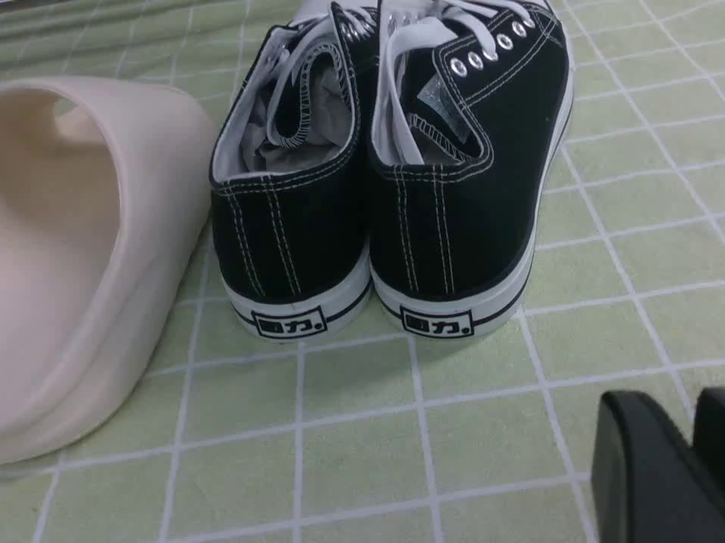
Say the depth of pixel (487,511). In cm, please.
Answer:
23.7 cm
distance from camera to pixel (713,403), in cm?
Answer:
11.2 cm
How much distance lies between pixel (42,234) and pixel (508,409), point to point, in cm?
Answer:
25.1 cm
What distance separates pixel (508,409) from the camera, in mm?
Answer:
264 mm
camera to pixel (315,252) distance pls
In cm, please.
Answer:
27.8 cm
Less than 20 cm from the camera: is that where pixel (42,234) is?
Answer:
no
